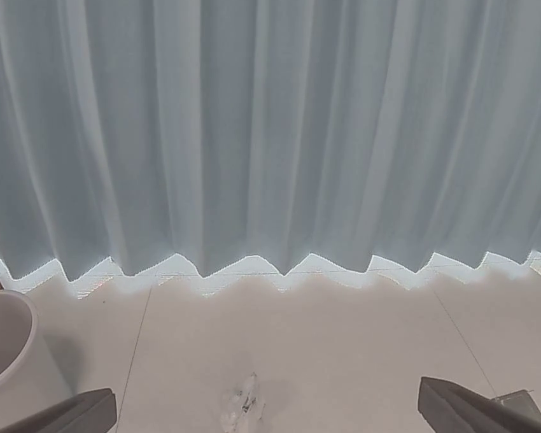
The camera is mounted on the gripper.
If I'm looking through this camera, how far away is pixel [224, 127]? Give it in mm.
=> 716
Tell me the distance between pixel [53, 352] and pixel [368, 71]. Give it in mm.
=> 955
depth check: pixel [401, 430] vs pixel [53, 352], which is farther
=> pixel [53, 352]
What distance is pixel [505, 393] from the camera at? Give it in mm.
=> 570
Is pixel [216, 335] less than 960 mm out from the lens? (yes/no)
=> Yes
